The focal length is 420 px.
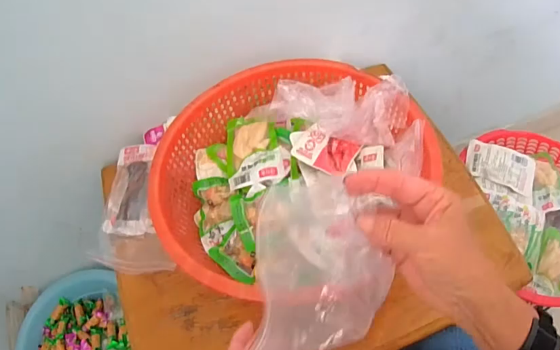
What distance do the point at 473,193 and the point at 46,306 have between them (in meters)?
1.10

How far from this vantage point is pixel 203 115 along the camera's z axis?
641mm

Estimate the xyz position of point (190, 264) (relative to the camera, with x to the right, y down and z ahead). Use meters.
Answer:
(-0.105, 0.104, 0.474)

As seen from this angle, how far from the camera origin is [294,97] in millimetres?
586

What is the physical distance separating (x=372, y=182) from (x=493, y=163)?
21.51 inches

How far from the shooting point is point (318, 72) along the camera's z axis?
66.0 cm

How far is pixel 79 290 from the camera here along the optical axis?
3.427 ft

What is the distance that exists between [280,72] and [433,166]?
0.29 metres

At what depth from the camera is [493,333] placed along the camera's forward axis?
28.1 centimetres

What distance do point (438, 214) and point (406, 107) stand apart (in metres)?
0.30

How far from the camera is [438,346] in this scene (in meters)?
0.57

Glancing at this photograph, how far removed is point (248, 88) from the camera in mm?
664

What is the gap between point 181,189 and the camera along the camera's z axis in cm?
61.7

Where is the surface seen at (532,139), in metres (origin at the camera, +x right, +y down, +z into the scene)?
(0.555, -0.096, 0.802)

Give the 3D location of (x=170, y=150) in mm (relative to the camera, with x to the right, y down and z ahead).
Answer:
(-158, -37, 593)

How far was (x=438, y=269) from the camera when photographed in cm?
28.4
